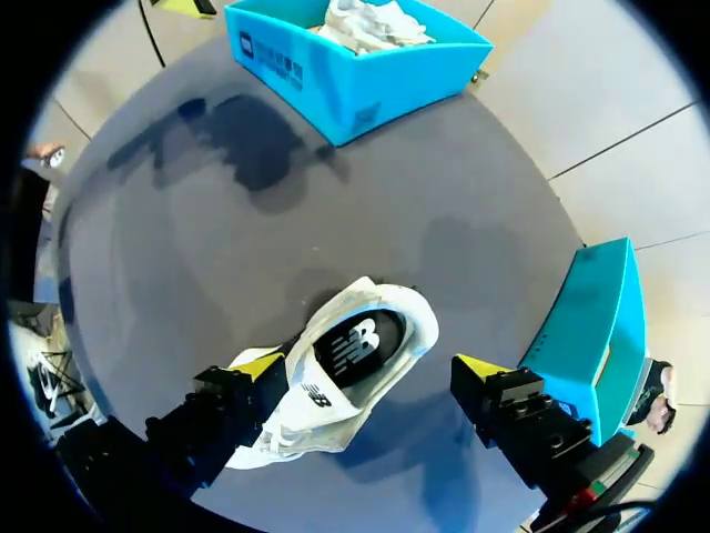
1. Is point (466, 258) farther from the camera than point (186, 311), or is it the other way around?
That's point (466, 258).
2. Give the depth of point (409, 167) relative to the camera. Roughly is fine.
That's 11 inches.
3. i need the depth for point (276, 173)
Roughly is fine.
Point (276, 173) sits about 10 inches away.
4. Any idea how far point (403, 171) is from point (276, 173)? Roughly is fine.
It's about 6 inches.
